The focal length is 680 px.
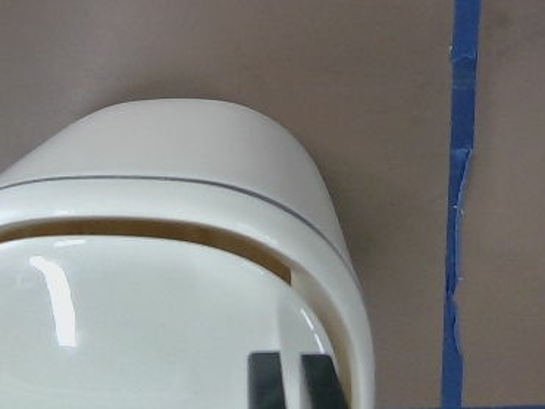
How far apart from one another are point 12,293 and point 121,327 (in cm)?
2.8

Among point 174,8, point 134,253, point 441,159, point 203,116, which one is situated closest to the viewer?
point 134,253

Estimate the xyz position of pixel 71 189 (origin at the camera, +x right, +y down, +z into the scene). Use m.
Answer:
(-0.048, -0.004, 0.162)

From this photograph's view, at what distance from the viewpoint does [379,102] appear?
286 mm

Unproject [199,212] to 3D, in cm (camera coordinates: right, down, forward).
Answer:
(-1.7, 0.2, 15.9)

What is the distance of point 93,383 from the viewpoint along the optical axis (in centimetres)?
17.4

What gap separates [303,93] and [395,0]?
53 millimetres

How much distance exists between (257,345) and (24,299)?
5.8 centimetres

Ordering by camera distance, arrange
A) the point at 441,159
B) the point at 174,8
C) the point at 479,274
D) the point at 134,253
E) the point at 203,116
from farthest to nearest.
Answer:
the point at 479,274
the point at 441,159
the point at 174,8
the point at 203,116
the point at 134,253

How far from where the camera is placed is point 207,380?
6.86 inches

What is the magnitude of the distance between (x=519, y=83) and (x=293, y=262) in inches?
6.59

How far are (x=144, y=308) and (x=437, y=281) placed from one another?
18.6cm

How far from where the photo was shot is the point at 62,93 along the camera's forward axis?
28.4 centimetres

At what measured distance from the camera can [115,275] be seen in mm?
163

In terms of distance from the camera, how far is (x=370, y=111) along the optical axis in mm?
288

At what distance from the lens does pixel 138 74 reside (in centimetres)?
28.1

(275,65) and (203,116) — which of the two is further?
(275,65)

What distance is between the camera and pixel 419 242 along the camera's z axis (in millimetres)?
311

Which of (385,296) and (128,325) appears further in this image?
(385,296)

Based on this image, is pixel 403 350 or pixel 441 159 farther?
pixel 403 350

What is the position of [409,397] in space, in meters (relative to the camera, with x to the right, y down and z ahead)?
(0.066, 0.093, 0.342)

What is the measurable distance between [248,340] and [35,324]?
0.053 m

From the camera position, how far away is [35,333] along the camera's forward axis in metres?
0.170
